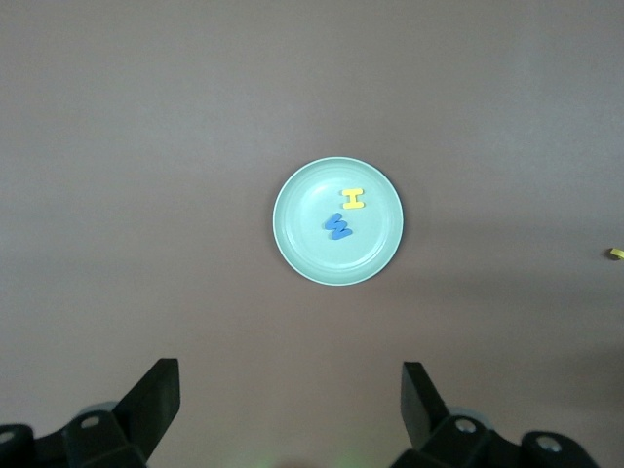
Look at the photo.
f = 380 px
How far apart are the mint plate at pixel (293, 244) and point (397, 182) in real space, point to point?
0.189m

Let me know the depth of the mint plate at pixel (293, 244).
The depth is 0.606m.

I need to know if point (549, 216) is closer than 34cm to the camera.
No.

